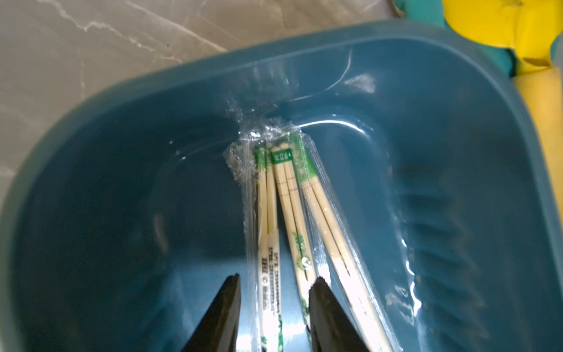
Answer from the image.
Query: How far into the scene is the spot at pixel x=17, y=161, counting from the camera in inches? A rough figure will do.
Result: Approximately 4 inches
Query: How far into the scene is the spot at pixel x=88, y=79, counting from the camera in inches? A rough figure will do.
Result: Approximately 4 inches
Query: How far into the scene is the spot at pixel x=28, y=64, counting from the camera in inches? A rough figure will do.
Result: Approximately 4 inches
